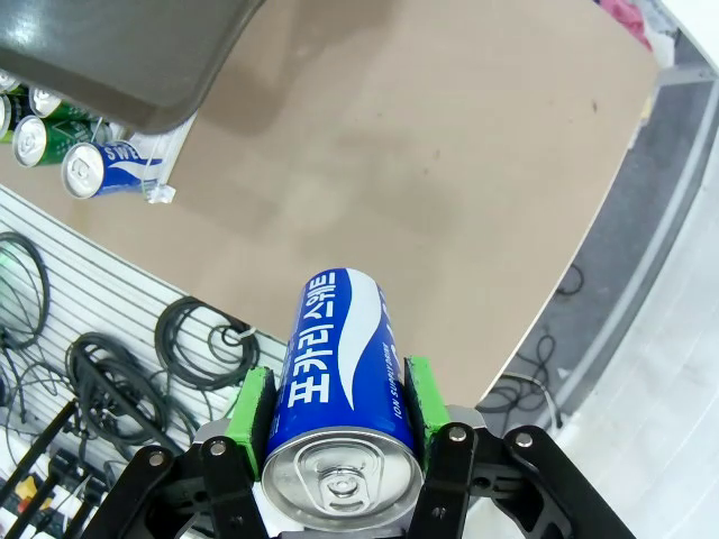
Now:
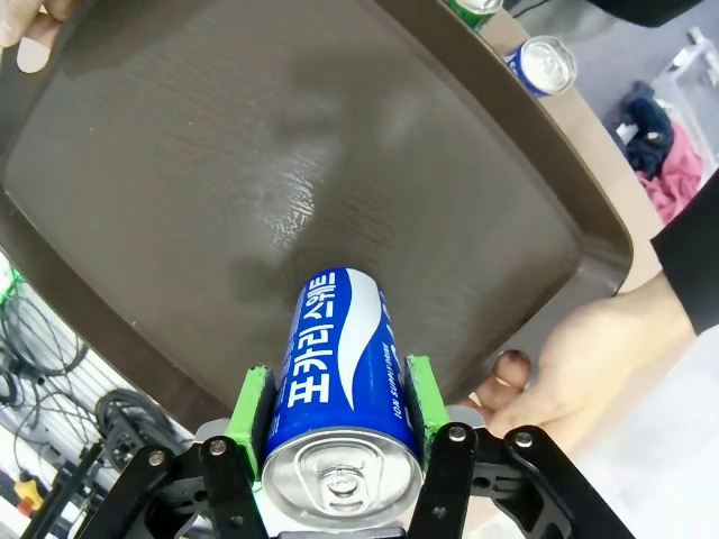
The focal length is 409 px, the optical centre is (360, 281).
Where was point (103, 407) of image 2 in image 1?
[72, 359]
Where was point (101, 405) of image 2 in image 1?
[70, 358]
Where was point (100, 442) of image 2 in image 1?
[74, 401]
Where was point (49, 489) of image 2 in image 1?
[46, 481]
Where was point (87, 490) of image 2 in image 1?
[79, 471]
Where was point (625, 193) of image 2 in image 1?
out of view
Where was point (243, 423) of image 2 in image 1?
on the gripper
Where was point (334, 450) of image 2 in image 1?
moved
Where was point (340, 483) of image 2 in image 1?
moved
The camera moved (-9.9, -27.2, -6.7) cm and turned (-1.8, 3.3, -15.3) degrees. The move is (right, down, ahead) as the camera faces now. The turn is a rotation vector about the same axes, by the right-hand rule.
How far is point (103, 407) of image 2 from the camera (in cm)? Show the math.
Same point in image 1: (72, 359)
Lens distortion: too large to triangulate
Estimated depth ≈ 66.2 cm
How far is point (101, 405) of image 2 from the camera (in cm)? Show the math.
Same point in image 1: (70, 358)
Lens distortion: too large to triangulate
Estimated depth ≈ 66.1 cm
